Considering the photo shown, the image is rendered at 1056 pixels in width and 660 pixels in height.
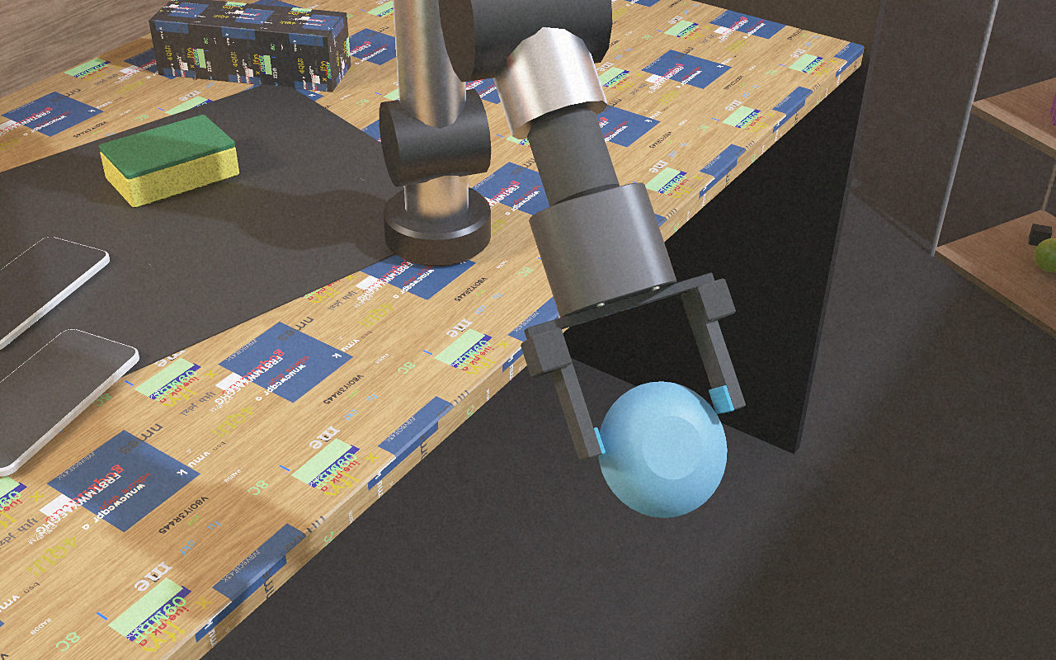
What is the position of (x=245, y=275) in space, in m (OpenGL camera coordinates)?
(-0.253, 0.049, -1.109)

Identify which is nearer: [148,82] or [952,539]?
[148,82]

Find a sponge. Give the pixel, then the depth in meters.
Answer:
(169, 160), 1.195 meters

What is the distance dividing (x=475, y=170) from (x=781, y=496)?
95.1 cm

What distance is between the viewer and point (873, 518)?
5.957ft

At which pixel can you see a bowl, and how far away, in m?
(662, 450), 0.692 m

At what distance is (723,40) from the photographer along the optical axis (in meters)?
1.528

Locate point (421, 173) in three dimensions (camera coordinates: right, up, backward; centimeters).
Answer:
(-9.2, 13.5, -107.2)

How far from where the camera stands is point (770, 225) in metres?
1.734

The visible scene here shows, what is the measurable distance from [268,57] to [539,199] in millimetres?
390

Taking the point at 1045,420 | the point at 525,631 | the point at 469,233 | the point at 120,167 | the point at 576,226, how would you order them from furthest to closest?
the point at 1045,420
the point at 525,631
the point at 120,167
the point at 469,233
the point at 576,226

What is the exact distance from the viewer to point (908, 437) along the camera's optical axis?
6.423ft

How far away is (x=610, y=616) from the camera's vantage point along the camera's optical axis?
5.462 ft

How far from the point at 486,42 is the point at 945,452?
1.460 meters

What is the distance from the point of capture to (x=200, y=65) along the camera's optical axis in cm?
141.4

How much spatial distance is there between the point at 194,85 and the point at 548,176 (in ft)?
2.737

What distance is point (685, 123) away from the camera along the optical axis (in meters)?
1.353

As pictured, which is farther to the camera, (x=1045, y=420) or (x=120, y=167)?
(x=1045, y=420)

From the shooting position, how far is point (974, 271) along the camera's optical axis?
2.305 meters
